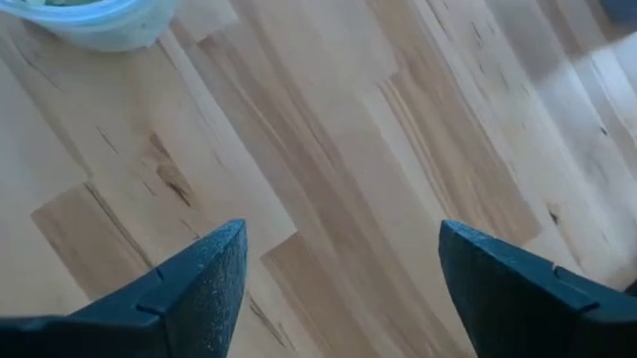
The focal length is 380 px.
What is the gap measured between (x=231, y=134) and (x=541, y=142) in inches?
9.72

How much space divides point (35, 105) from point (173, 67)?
85 millimetres

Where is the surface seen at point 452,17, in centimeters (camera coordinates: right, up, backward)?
(10.4, 12.6, -29.5)

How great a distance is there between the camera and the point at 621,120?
33.2cm

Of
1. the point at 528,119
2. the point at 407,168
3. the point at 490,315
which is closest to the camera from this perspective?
the point at 490,315

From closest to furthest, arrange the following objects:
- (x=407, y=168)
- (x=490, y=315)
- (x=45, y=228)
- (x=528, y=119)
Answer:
(x=490, y=315)
(x=45, y=228)
(x=407, y=168)
(x=528, y=119)

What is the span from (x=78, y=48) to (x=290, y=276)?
7.92 inches

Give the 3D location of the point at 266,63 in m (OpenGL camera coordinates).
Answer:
(-0.036, 0.080, -0.261)

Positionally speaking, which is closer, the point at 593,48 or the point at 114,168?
the point at 114,168

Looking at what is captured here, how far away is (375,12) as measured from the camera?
0.280 m

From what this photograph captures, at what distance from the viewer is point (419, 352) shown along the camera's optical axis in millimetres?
284

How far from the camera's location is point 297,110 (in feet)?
0.872

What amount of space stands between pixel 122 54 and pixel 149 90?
29 millimetres

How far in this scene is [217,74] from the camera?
25.4cm

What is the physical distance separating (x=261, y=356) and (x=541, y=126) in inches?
11.00

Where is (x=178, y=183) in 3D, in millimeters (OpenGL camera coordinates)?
(-91, -3, -247)

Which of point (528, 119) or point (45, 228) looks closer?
point (45, 228)

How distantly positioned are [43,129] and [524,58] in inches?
13.93

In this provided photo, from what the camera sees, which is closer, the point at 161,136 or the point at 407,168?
the point at 161,136

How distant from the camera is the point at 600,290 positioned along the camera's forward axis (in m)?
0.067

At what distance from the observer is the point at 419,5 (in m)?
0.289

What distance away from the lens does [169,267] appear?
0.076 metres

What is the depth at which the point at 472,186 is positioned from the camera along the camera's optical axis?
29.7 centimetres
